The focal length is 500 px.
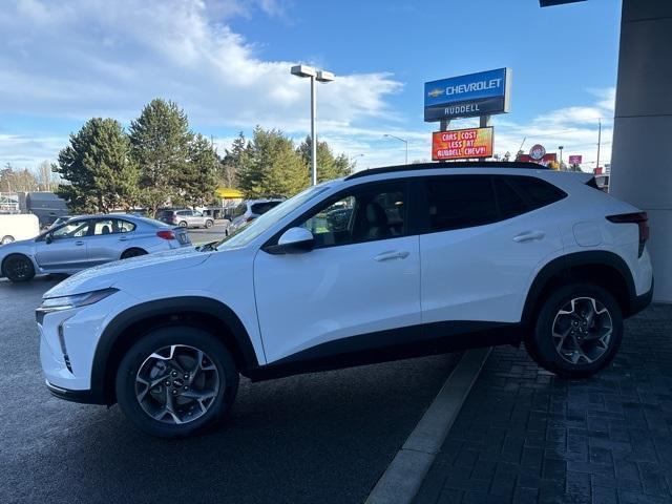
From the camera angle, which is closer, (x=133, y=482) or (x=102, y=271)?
(x=133, y=482)

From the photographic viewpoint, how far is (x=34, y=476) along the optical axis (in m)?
3.13

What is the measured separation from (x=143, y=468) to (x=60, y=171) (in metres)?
48.6

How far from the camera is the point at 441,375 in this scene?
4641 mm

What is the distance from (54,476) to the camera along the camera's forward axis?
3121 mm

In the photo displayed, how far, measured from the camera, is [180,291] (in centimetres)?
342

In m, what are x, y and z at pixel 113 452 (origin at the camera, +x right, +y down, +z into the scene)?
(-1.50, 1.35, 3.41)

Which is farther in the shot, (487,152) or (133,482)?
(487,152)

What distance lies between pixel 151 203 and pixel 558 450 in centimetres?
5022

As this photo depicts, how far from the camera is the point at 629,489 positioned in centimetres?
270

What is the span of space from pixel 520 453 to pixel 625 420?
932 millimetres

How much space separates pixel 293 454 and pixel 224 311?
105cm

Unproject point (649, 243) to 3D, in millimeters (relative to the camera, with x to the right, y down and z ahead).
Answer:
(4143, -118, 6660)

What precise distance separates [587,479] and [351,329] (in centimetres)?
169

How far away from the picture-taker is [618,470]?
2.88 metres

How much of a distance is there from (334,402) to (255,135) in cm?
5501

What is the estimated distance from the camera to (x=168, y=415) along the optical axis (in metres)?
3.52

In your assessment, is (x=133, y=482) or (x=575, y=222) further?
(x=575, y=222)

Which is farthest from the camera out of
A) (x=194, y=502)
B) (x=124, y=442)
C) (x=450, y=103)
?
(x=450, y=103)

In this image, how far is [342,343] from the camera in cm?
364

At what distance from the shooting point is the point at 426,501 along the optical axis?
270cm

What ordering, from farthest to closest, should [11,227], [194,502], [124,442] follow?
[11,227], [124,442], [194,502]

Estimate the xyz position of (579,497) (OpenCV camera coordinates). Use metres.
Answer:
(1.29, 1.30, 2.66)
